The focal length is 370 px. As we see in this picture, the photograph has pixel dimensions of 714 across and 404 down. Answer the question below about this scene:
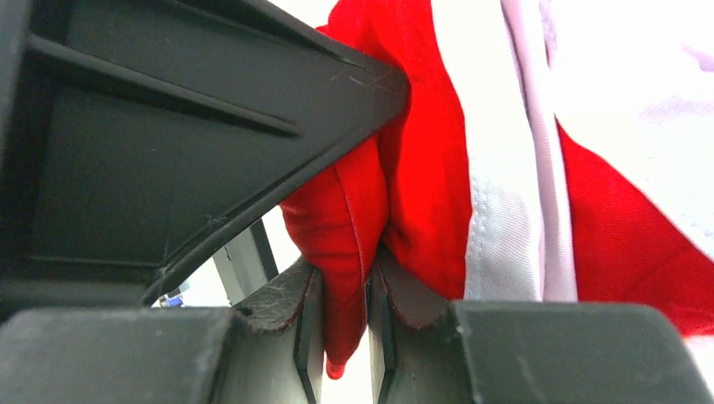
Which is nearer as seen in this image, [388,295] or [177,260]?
[177,260]

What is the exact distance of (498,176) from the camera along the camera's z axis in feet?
0.270

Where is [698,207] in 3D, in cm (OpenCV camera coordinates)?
(6.5, 0.1, 6.8)

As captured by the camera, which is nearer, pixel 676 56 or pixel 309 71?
pixel 676 56

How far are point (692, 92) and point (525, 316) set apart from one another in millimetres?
61

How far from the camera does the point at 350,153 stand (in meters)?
0.095

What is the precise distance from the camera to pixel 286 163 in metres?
0.083

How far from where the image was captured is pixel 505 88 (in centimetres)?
8.0

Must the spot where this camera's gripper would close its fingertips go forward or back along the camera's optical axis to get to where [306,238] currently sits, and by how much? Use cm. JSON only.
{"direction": "back", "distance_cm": 4.5}

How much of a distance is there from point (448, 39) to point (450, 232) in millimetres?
46

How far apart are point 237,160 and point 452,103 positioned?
0.052 meters

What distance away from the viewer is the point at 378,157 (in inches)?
3.97

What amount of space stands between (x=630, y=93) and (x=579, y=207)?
2.5 cm

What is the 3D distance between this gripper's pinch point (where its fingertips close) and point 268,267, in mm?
153

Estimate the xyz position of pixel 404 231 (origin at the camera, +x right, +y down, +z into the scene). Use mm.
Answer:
(14, 8, 103)

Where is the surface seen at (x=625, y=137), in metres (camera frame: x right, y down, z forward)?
(0.055, -0.013, 0.073)

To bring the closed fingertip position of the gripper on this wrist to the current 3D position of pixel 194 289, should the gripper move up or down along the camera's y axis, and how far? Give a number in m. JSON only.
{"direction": "down", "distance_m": 0.128}

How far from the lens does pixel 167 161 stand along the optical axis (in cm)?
6.8

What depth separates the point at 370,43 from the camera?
0.098 meters

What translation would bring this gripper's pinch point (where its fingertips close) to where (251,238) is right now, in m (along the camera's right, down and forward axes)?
(-0.078, 0.011, 0.138)

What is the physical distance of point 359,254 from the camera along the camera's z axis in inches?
4.04

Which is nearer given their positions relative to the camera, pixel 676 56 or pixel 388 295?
pixel 676 56

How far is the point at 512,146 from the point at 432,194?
0.075 feet

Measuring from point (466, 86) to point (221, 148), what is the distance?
55 mm

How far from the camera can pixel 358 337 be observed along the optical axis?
11.7 cm
